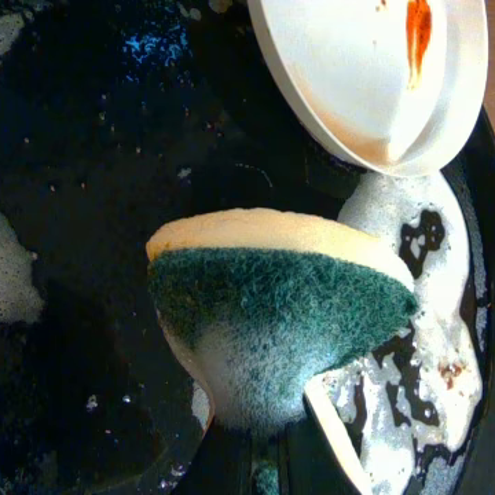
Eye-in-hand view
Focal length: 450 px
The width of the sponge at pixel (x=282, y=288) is 4.3 cm.
